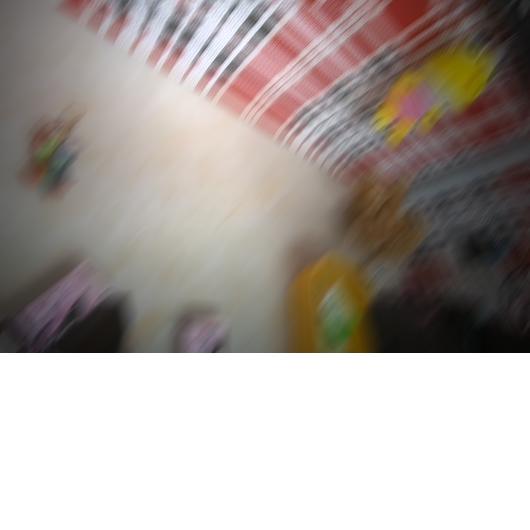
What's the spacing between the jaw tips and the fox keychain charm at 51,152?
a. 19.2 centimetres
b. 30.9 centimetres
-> b
